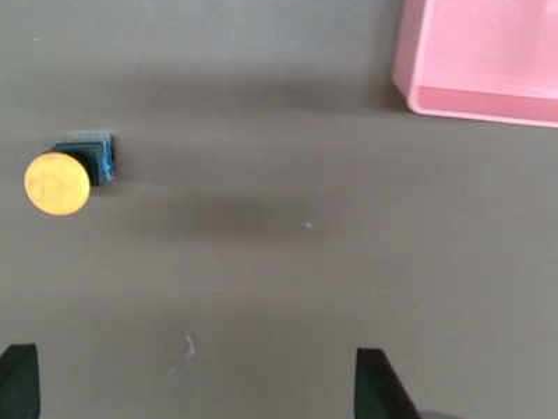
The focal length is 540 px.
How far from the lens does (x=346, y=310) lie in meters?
0.443

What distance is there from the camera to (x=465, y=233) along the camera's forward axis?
427mm

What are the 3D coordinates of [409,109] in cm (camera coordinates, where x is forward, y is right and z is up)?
(39.0, 9.3, 7.2)

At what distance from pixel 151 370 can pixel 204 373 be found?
0.044m

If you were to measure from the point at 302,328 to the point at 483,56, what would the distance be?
247 millimetres

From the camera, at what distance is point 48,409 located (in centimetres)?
46.0

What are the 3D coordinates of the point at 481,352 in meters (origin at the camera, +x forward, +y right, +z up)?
(0.464, 0.165, -0.116)

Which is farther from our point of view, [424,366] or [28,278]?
[424,366]

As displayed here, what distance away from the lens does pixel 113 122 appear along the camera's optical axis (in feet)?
1.245

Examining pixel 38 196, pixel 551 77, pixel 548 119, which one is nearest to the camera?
pixel 38 196

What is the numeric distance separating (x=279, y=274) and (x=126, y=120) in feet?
0.545

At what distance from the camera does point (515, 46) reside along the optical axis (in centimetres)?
37.8

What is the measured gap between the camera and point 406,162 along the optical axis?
15.90 inches

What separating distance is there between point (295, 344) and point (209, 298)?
8.0 centimetres

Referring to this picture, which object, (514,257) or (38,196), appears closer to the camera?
(38,196)

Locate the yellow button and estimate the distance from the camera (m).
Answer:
[59, 180], 0.310 m

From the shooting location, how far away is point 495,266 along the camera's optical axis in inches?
17.23

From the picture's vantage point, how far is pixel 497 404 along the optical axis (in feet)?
1.583
